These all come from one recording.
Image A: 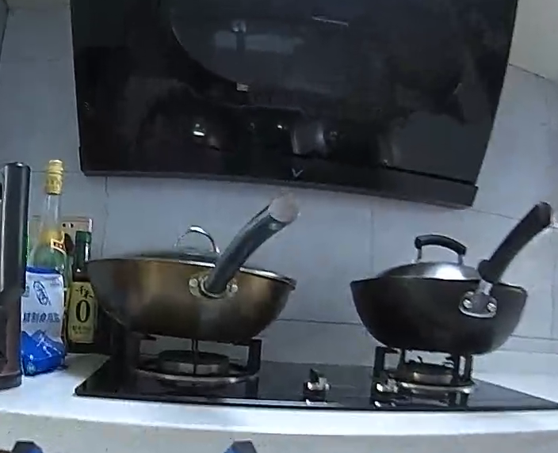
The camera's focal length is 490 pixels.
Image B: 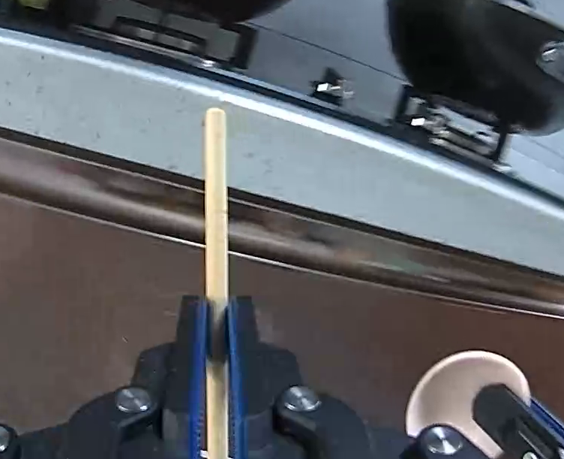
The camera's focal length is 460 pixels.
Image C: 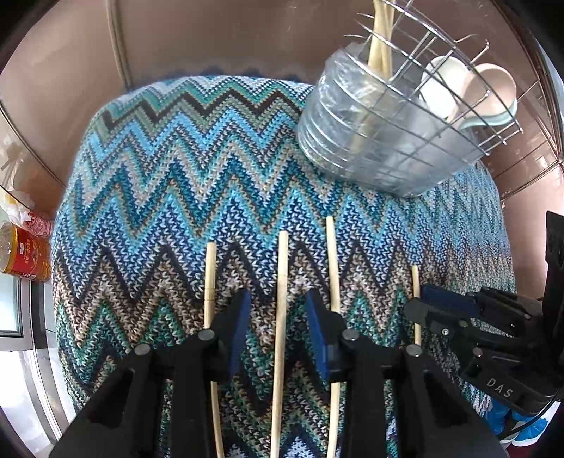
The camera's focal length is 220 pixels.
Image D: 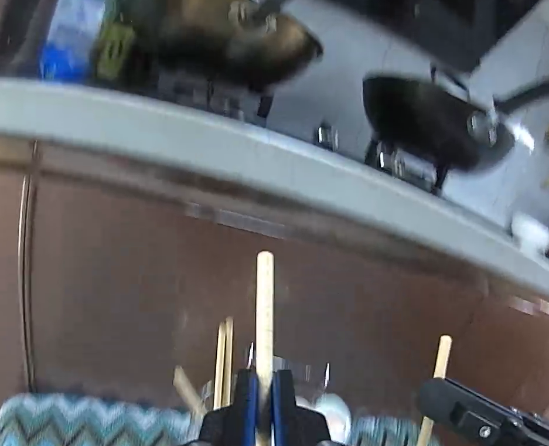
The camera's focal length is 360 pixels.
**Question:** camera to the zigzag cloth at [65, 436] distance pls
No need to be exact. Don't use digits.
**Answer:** twenty-nine centimetres

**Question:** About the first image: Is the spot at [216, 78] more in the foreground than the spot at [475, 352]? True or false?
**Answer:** false

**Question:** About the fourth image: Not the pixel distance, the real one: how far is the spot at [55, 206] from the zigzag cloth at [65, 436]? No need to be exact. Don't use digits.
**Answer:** twenty-four centimetres

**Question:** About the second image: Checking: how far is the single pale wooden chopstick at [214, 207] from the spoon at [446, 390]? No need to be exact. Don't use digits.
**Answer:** eleven centimetres

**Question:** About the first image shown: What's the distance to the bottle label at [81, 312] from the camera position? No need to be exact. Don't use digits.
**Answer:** eighty-seven centimetres

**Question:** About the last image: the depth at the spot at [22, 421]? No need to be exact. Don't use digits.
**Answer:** twenty-eight centimetres

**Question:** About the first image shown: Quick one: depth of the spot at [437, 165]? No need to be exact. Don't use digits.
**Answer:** one hundred seven centimetres

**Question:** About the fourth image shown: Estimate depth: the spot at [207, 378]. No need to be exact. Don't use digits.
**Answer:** thirty-eight centimetres

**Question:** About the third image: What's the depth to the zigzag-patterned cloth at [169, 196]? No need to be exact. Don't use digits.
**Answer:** thirteen centimetres

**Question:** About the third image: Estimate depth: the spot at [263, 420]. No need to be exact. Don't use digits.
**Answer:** ten centimetres

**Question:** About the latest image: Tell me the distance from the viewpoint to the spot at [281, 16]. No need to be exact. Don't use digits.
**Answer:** forty centimetres

